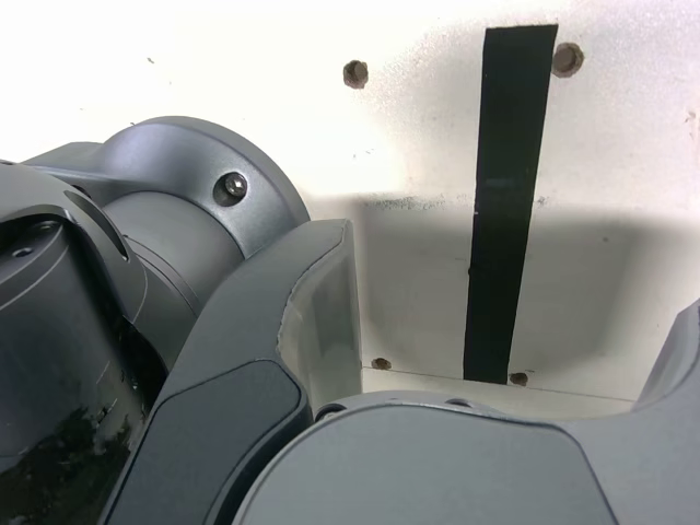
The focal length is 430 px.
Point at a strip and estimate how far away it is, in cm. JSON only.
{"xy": [516, 68], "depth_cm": 13.0}
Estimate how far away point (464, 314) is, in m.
0.185
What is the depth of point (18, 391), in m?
0.084
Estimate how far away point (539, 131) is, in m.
0.138
